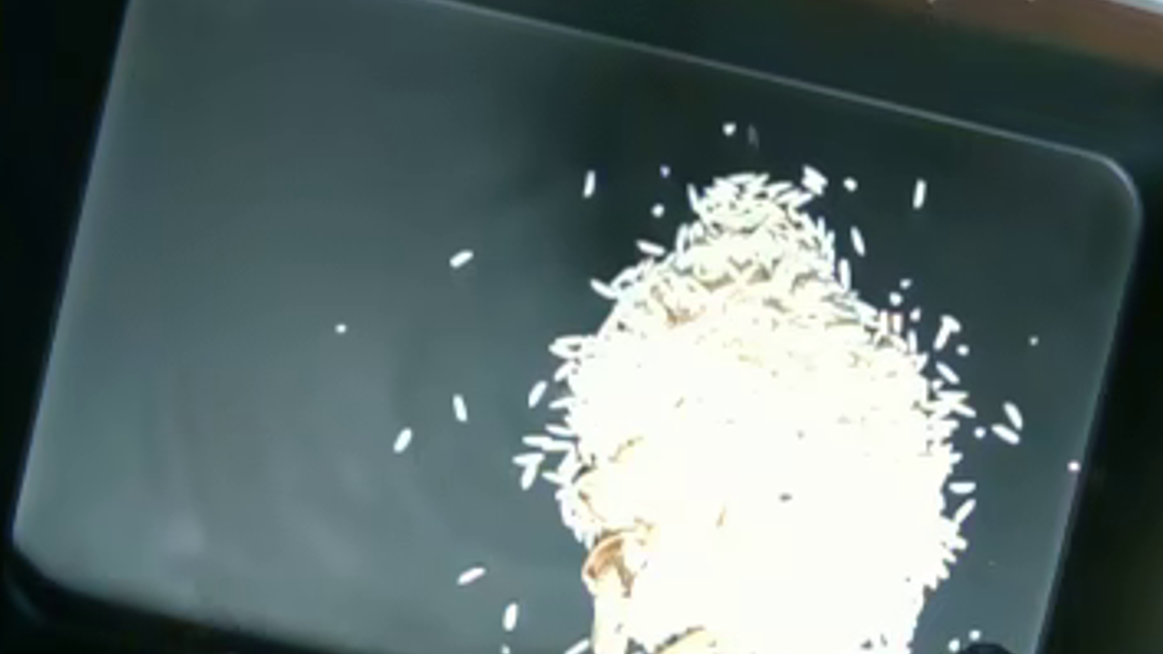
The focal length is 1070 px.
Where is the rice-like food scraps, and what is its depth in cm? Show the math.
Pixel: (763, 442)
Opposite edges: (589, 594), (919, 355)
Span in the image = √((919 - 589)² + (594 - 355)²) = 407 px
Real span ≈ 9.7 cm
Distance = focal length × real span / span in the image = 1070 × 9.7 / 407 = 25.5 cm
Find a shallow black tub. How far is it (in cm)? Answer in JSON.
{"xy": [257, 231], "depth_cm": 25.3}
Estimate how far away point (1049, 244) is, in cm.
25.4
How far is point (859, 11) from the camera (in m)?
0.227
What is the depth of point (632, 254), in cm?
25.3
